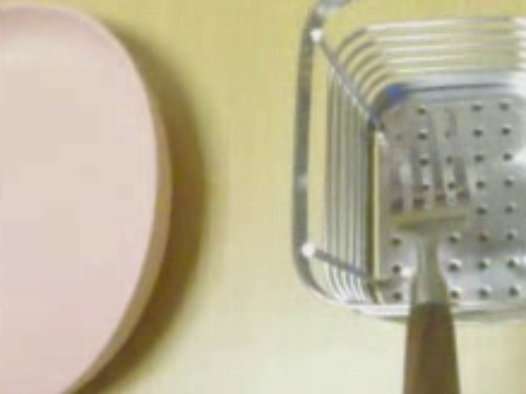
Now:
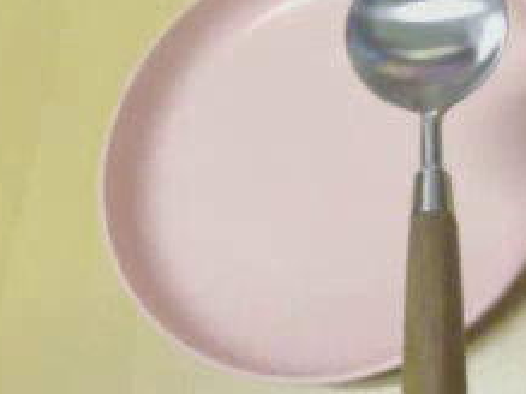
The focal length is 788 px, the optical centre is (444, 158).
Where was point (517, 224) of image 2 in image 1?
[126, 297]
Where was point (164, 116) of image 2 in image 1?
out of view
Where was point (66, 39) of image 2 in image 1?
out of view
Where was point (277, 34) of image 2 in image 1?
out of view
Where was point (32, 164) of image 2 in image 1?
out of view
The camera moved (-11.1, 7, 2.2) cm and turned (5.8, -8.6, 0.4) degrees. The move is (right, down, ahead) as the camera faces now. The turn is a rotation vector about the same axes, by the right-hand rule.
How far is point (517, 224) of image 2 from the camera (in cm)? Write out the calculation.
In image 1: (126, 297)
Lens distortion: too large to triangulate
Depth by eye ≈ 28.8 cm
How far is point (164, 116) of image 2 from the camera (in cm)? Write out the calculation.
In image 1: out of view, so can't triangulate
Depth by eye ≈ 35.5 cm
